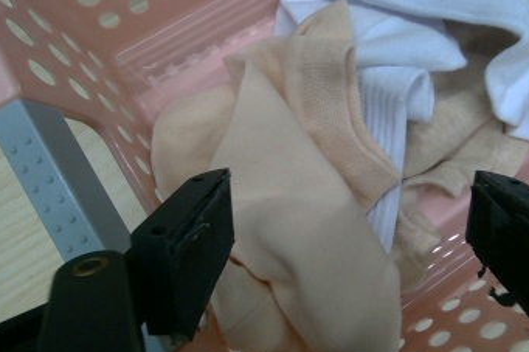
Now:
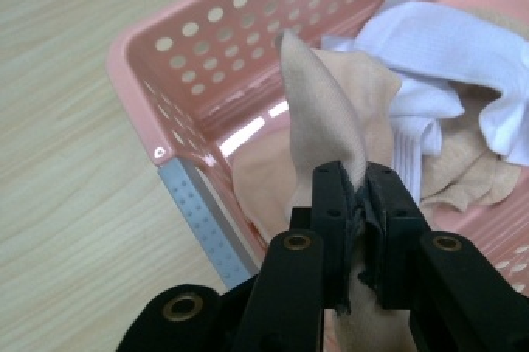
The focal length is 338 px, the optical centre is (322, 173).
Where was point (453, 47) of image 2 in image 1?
out of view
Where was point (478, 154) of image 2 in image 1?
[479, 123]
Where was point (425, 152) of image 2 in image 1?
[412, 117]
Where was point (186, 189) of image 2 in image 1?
[32, 150]
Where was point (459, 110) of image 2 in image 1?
[460, 62]
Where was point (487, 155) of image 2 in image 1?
[491, 125]
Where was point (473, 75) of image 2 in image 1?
[482, 12]
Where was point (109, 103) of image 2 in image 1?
out of view
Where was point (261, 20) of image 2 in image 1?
out of view
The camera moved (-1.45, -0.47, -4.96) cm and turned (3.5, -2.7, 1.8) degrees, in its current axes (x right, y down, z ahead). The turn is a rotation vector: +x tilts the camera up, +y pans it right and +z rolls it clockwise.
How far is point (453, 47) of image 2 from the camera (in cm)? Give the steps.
Same point in image 1: out of view, so can't triangulate
Estimated depth ≈ 20.1 cm
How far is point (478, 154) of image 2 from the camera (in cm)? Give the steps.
Same point in image 1: (479, 123)
Lens distortion: small
Without the rotation = (479, 123) rotated by (-3.5, 2.7, -1.8) degrees = (496, 138)
Disparity in x = 496 - 478 = 18 px
Pixels from centre = 496 - 322 = 174 px
Depth = (focal length × move right - pixels from centre × move ahead) / disparity = (338 × (-1.45) - 174 × (-4.96)) / 18 = (-490.1 - (-863.04)) / 18 = 372.94 / 18 = 20.7 cm
